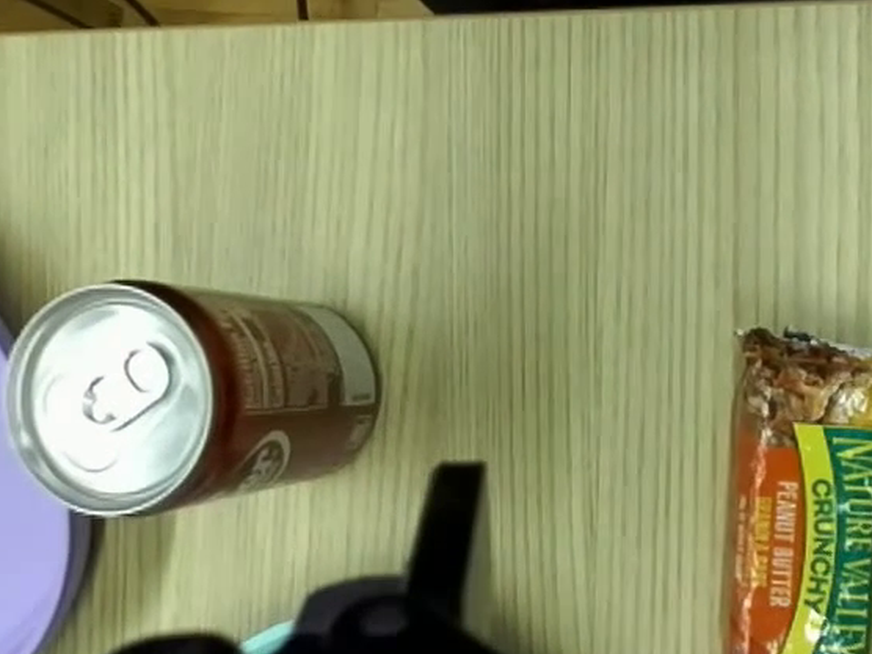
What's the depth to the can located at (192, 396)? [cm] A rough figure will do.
26 cm
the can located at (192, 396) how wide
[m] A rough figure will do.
0.05 m
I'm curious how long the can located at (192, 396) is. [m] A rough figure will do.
0.10 m
